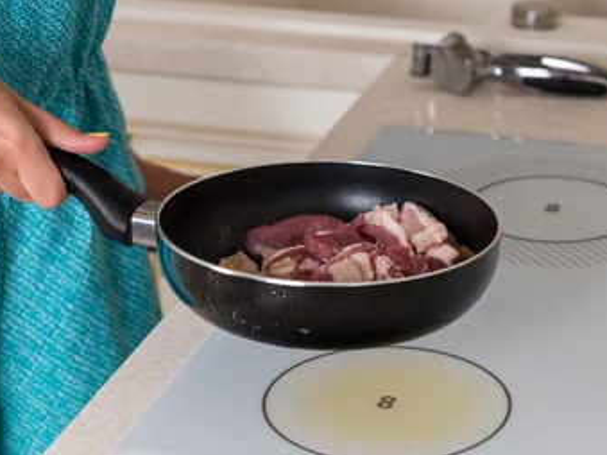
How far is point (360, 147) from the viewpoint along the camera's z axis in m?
1.13

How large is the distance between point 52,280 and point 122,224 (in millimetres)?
251

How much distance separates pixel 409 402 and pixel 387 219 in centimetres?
11

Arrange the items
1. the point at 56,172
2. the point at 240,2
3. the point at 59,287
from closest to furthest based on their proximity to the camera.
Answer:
1. the point at 56,172
2. the point at 59,287
3. the point at 240,2

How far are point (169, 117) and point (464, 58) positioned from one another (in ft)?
1.20

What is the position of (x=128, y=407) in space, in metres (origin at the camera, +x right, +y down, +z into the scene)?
(-0.10, 0.10, 0.79)

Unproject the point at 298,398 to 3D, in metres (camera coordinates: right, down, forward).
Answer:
(0.00, 0.09, 0.78)

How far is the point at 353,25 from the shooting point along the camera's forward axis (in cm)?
144

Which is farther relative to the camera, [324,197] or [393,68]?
[393,68]

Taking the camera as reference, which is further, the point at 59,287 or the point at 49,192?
the point at 59,287

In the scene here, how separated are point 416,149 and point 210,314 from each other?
0.41 metres

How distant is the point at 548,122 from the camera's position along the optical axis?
3.89 ft

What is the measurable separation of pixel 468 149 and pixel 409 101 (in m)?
0.12

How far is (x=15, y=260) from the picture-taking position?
99 cm

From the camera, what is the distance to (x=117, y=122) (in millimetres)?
1110

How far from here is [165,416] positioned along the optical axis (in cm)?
77

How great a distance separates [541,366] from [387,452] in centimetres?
12

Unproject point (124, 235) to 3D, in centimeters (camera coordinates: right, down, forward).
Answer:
(-10, 0, 78)

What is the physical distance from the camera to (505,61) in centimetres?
123

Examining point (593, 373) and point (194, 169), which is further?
point (194, 169)

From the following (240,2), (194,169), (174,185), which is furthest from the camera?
(240,2)

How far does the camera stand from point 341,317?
2.36ft

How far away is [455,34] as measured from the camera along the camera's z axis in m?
1.27
